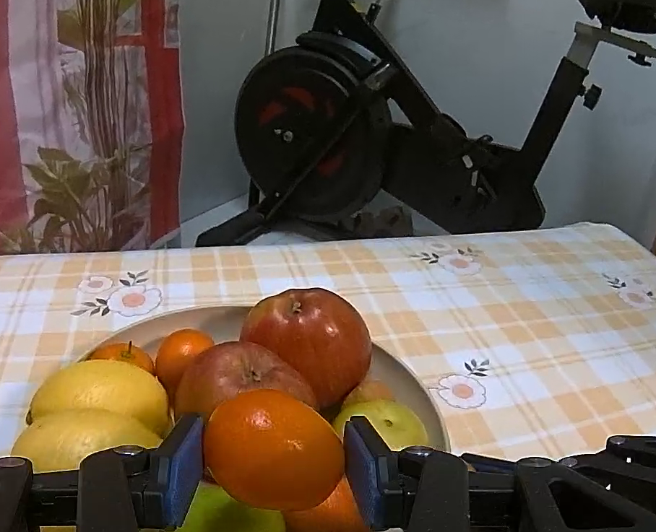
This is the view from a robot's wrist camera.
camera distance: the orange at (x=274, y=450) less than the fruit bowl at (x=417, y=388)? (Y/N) Y.
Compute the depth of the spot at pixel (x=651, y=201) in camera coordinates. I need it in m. About 1.221 meters from the camera.
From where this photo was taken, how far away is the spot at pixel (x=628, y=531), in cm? Roughly 6.6 centimeters.
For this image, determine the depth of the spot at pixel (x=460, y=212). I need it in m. Close to 1.247 meters.
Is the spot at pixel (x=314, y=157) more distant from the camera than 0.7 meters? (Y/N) Y.
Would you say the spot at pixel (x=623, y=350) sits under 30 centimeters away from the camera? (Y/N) N.
